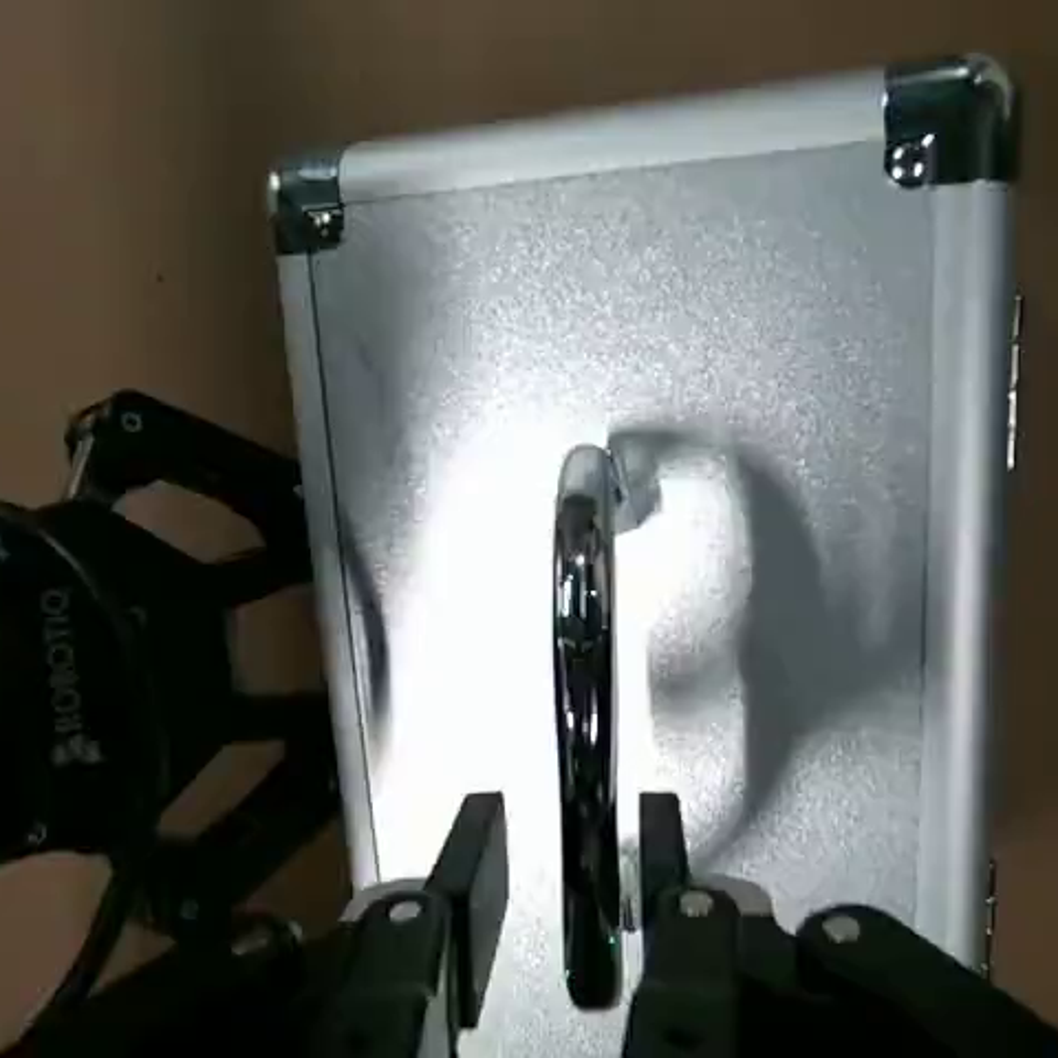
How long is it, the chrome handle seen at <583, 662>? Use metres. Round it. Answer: 0.10 metres
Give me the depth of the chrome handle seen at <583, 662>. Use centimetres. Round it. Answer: 13 centimetres
